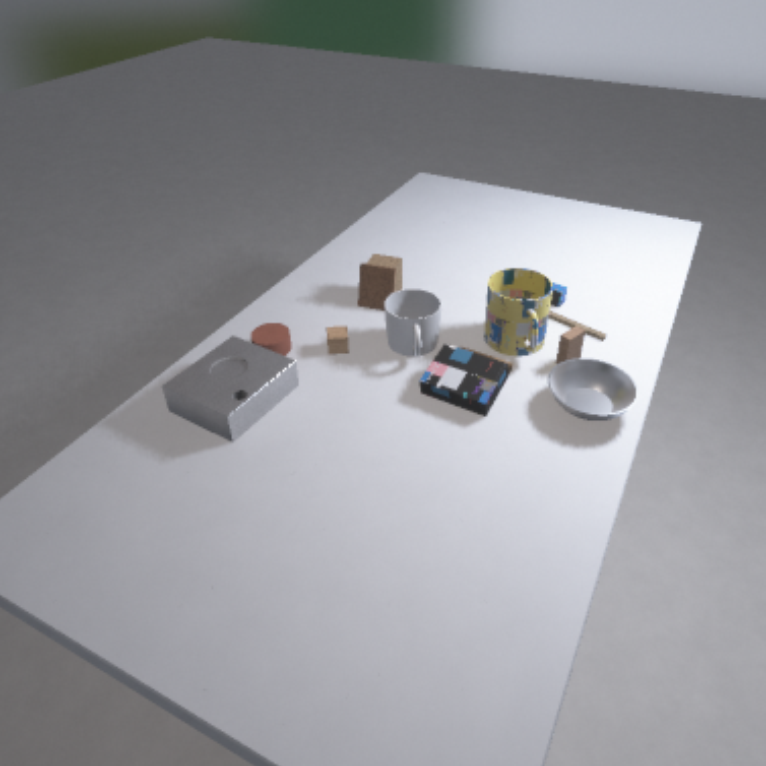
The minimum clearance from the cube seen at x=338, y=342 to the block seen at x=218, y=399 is 0.079 m.
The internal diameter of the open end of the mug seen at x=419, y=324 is 0.082 m.
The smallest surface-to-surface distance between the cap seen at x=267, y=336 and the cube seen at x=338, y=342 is 0.056 m.
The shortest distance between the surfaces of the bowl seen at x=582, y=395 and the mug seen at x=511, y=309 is 0.045 m.
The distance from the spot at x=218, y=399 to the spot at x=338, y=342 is 0.210 m.
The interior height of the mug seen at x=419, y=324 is 0.069 m.
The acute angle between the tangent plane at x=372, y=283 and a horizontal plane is 74°.
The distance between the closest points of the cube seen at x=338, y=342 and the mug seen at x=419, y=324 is 0.059 m.
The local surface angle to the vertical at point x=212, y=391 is 89°.
